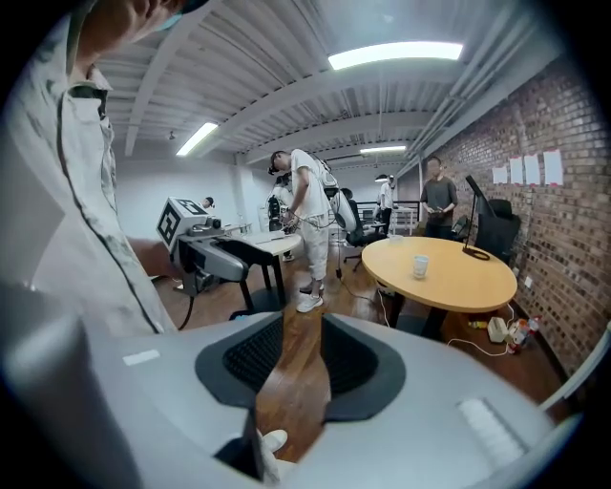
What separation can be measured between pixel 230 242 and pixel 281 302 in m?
1.431

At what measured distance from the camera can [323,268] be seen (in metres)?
1.376

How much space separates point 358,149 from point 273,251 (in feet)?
14.992

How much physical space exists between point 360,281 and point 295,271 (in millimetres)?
979

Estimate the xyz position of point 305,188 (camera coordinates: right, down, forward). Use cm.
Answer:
(0.0, -44.8, 115.8)

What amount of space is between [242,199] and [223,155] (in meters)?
1.405

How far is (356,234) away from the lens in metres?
1.971

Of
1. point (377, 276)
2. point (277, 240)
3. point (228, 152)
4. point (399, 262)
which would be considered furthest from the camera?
point (228, 152)

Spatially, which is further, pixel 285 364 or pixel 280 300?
pixel 280 300

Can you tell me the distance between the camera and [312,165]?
1.168m

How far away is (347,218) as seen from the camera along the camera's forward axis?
1.294 metres

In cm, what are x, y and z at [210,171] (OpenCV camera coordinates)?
(-249.7, -186.5, 316.8)

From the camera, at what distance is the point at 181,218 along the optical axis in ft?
0.570

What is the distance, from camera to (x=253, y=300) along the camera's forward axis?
1588 millimetres

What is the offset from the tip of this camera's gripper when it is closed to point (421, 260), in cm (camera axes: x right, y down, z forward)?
(51.9, 2.5, 43.3)

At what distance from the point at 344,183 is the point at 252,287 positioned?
497.7 cm

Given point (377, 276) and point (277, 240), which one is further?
point (277, 240)

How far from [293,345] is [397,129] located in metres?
4.710

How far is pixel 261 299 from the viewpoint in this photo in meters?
1.596

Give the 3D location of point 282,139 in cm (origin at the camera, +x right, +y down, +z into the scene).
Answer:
(-60.2, -259.9, 319.1)

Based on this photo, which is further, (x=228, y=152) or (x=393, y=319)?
(x=228, y=152)

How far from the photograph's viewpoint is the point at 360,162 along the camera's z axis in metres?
4.708

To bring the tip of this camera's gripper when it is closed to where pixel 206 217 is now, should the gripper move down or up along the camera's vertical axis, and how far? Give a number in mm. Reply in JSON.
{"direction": "up", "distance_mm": 98}

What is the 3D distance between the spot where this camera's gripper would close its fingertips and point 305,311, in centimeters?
139.6

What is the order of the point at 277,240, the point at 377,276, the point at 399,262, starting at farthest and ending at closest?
the point at 277,240, the point at 399,262, the point at 377,276

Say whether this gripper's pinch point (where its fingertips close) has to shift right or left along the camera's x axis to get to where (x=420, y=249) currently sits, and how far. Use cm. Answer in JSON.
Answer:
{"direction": "right", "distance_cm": 78.0}

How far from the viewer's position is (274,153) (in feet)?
3.976
